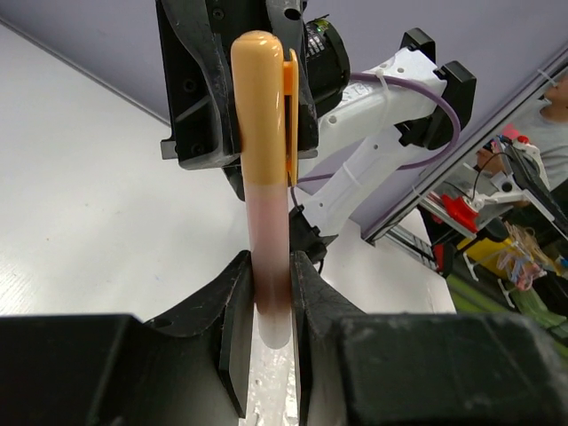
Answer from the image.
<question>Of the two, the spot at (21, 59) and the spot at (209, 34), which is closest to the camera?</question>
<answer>The spot at (209, 34)</answer>
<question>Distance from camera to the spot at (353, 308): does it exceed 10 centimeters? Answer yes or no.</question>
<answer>No</answer>
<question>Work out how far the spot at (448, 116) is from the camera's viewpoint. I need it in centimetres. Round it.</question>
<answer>Approximately 40 centimeters</answer>
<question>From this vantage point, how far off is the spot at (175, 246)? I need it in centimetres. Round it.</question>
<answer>Approximately 56 centimeters</answer>
